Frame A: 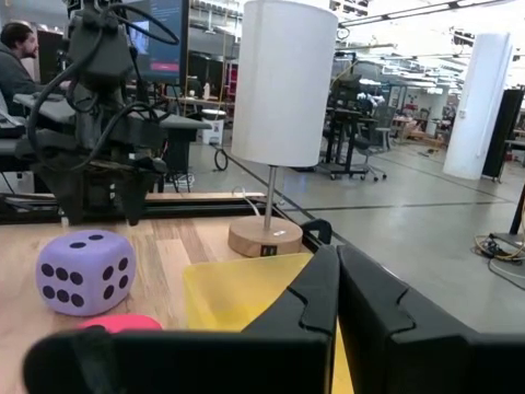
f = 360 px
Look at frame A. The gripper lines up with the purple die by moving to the left.
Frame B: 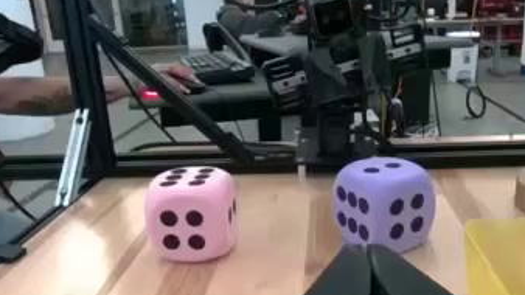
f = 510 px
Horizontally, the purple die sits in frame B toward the right.
